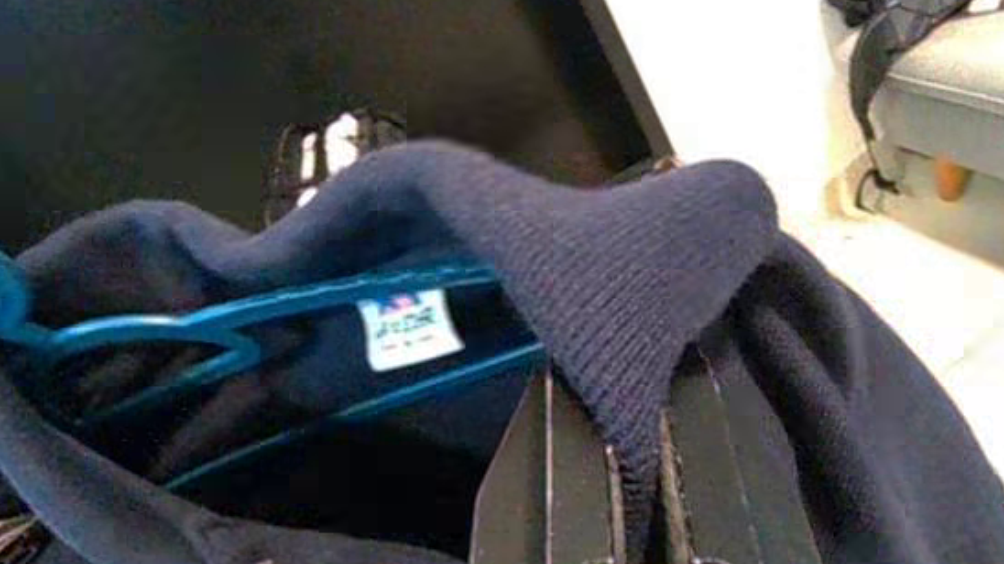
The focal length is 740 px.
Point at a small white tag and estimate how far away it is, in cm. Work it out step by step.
Position in the image: (409, 326)
Opposite edges: (367, 337), (450, 322)
Size in pixels = sqrt((450 - 367)^2 + (337 - 322)^2) = 84 px
True size: about 1.7 cm
Depth = focal length * true size / size in pixels = 740 * 1.7 / 84 = 15.0 cm
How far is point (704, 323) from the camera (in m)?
0.08
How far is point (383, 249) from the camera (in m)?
0.13
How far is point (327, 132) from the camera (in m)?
0.82
